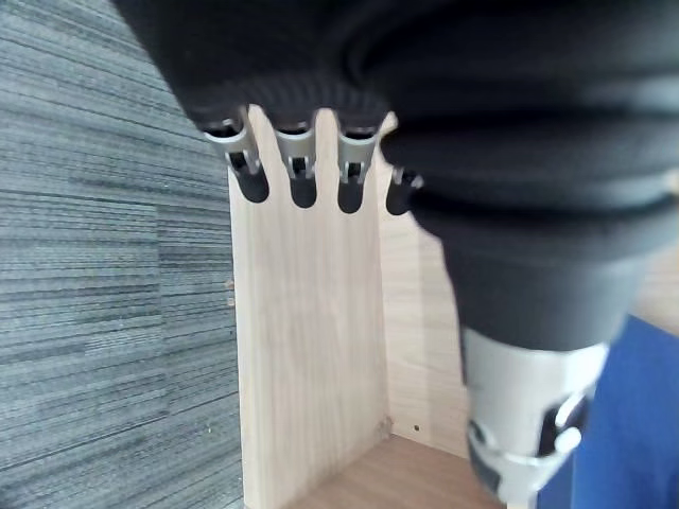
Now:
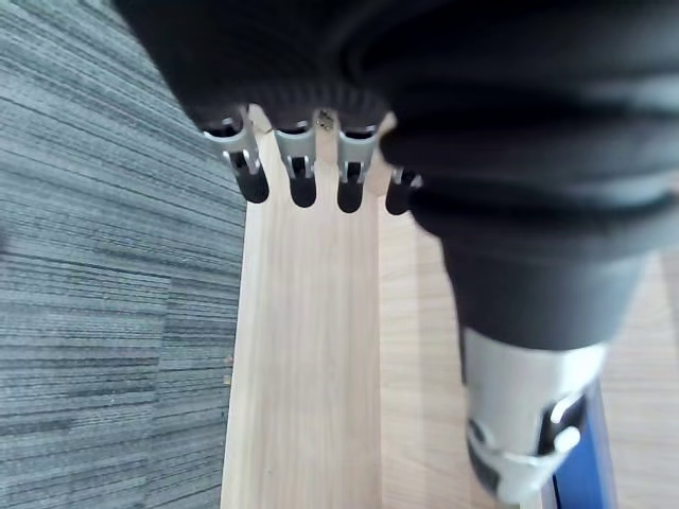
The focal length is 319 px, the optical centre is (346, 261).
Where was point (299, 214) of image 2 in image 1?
hidden
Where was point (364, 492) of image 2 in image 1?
[371, 392]
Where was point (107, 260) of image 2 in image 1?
[85, 189]
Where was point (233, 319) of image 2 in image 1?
[228, 245]
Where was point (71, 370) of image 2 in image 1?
[73, 299]
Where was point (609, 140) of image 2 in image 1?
on the gripper
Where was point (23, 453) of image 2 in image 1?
[45, 375]
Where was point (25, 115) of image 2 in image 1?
out of view
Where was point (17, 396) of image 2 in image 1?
[26, 325]
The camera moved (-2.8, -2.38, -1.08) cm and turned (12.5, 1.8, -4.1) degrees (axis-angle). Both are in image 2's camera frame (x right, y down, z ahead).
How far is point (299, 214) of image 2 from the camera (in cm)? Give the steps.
In image 1: hidden, so can't triangulate
Depth ≈ 62.2 cm
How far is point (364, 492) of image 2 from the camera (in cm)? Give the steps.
In image 1: (371, 392)
Lens distortion: small
Corrected for the turn = (371, 392) rotated by (-12.5, -1.8, 4.1) degrees = (350, 484)
Shift in x = 350 - 364 = -14 px
Pixels from centre = 350 - 346 = 4 px
Depth = (focal length × move right - pixels from centre × move ahead) / shift = (319 × (-2.8) - 4 × (-1.08)) / (-14) = (-893.2 - (-4.32)) / (-14) = -888.88 / (-14) = 63.5 cm
